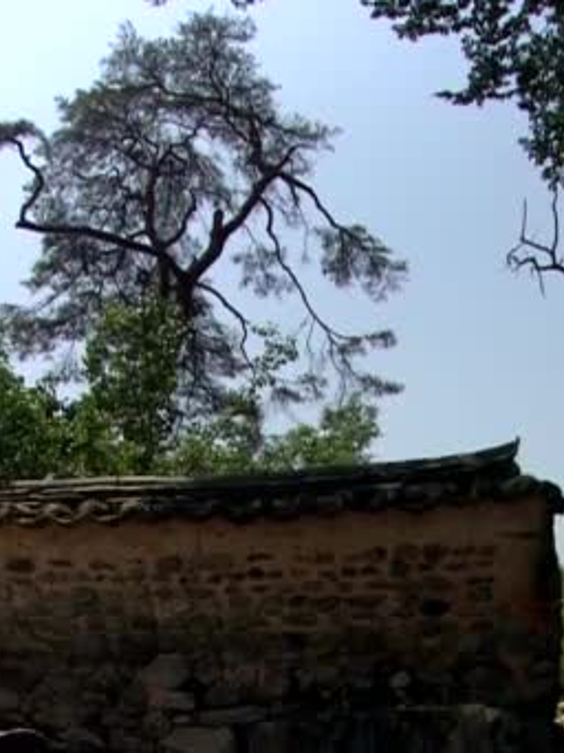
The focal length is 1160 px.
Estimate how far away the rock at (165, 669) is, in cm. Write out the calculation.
Opposite edges: (140, 672), (190, 672)
Actual span ≈ 32.4 cm
Span in the image = 190 - 140 = 50 px
Distance = focal length · actual span / span in the image = 1160 · 32.4 / 50 = 751.7 cm
